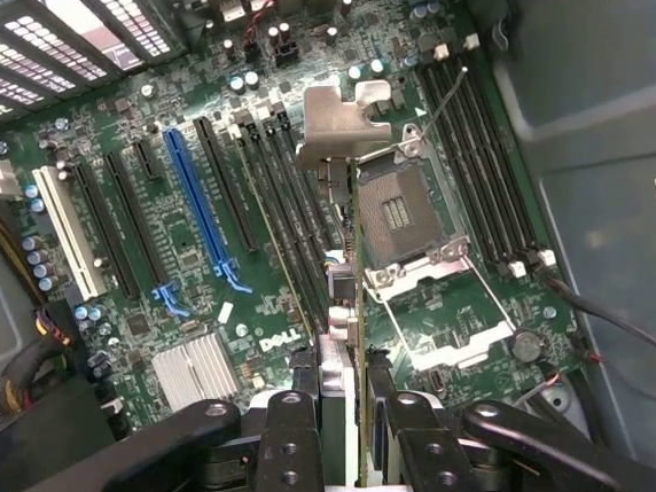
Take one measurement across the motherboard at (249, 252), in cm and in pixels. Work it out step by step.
True size ≈ 30.4 cm
Edge pixels: (76, 319), (517, 150)
Size in pixels = √((517 - 76)² + (319 - 150)²) = 472 px
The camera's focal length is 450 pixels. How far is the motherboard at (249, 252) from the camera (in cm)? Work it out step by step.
Distance = focal length · true size / size in pixels = 450 · 30.4 / 472 = 29.0 cm
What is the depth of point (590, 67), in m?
0.21
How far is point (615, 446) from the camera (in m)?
0.31
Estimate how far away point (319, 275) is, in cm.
29.0
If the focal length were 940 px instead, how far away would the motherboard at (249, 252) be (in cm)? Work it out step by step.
Distance = focal length · true size / size in pixels = 940 · 30.4 / 472 = 60.5 cm
